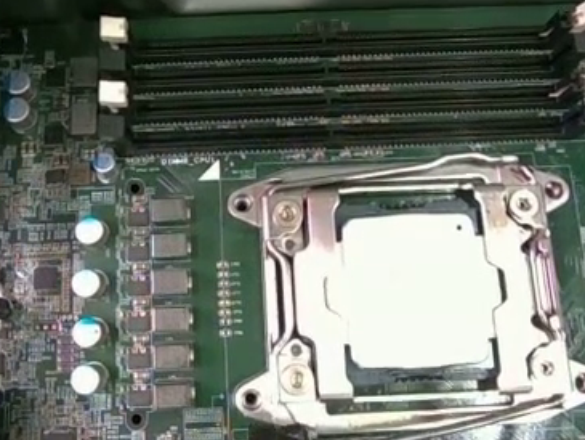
Give me the depth of pixel column 111, row 325.
(A) 0.084 m
(B) 0.180 m
B
What's the camera's distance to pixel column 371, row 55?
(A) 0.201 m
(B) 0.312 m
(C) 0.130 m
A
What's the distance from my viewpoint to pixel column 159, row 310?
(A) 0.176 m
(B) 0.302 m
A
distance camera pixel column 553, row 291
(A) 0.121 m
(B) 0.187 m
B
How long would a straight line from pixel column 42, row 280 to pixel column 553, row 291 be?
(A) 0.254 m
(B) 0.147 m
(C) 0.085 m
(D) 0.049 m
B
